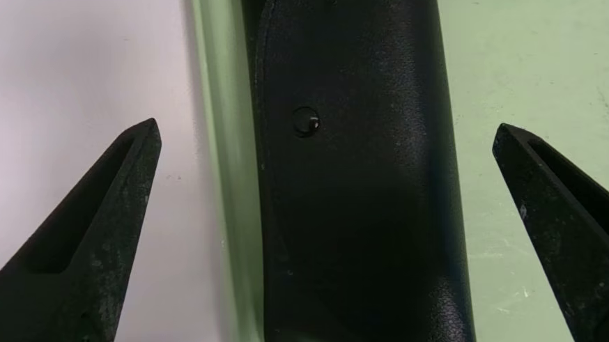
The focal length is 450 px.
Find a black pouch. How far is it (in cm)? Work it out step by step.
Pixel: (362, 214)
Edges: (258, 157), (452, 136)
Size in pixels = sqrt((452 - 258)^2 + (157 - 136)^2) = 195 px
Physical size ≈ 6.4 cm
Distance from the camera = focal length * physical size / size in pixels = 450 * 6.4 / 195 = 14.8 cm
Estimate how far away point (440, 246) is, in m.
0.14
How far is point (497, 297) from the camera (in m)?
0.17
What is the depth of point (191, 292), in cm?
17.4
